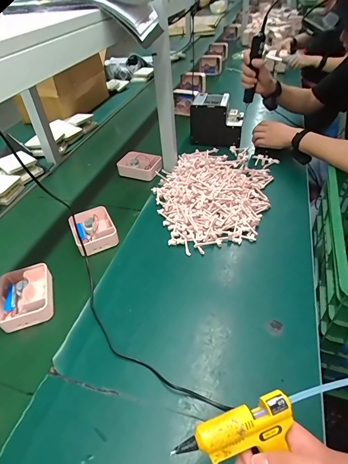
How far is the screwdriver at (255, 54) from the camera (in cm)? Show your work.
Edge pixels: (259, 31), (248, 104)
Physical size parallel to the image plane ≈ 23.9 cm
Size in the image = √((259 − 248)² + (104 − 31)²) = 74 px
Focal length ≈ 300 px
Distance from the camera = focal length × physical size ÷ size in the image = 300 × 23.9 ÷ 74 = 96.9 cm
